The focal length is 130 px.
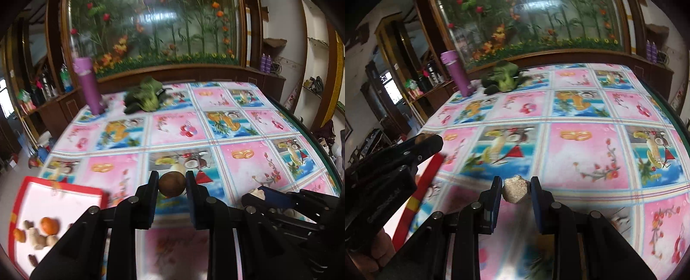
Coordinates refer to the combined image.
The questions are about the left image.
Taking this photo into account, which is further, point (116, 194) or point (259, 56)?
point (259, 56)

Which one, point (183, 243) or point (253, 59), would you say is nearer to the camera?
point (183, 243)

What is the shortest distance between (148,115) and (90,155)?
0.191m

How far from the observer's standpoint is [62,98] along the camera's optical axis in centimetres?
92.4

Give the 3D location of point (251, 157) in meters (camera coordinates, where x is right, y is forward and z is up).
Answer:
(0.159, 0.226, -0.030)

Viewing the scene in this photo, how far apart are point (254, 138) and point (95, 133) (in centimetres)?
40.9

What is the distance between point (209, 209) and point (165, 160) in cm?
17.4

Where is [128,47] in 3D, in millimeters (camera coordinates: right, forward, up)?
(-377, 915, 845)

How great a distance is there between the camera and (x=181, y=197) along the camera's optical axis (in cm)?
18.5

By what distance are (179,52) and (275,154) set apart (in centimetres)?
118.0

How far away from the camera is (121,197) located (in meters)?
0.188

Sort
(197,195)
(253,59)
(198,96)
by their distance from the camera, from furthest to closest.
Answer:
(253,59)
(198,96)
(197,195)

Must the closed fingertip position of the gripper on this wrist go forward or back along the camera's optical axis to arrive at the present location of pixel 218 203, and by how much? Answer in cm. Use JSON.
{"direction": "back", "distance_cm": 5.9}

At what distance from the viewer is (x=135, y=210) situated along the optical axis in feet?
0.231

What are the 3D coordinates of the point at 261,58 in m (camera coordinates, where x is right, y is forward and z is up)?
(0.951, 0.929, 0.880)

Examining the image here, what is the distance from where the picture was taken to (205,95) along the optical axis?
0.438m

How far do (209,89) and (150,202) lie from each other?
0.474 metres

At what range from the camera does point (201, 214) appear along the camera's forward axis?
0.225ft

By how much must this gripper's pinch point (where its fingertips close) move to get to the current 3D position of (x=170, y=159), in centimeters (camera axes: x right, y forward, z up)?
(0.0, 11.1, 0.4)

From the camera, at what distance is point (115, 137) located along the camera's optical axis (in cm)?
30.5

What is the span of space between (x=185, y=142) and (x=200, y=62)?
1.122m

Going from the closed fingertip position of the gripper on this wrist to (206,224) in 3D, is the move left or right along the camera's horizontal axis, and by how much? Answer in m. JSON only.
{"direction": "right", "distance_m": 0.020}

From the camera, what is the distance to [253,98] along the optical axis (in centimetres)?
41.7

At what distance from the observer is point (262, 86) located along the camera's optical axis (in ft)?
3.422

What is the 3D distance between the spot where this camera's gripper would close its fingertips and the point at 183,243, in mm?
95

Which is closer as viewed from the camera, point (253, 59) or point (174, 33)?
point (174, 33)

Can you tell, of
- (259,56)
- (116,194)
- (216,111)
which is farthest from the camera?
(259,56)
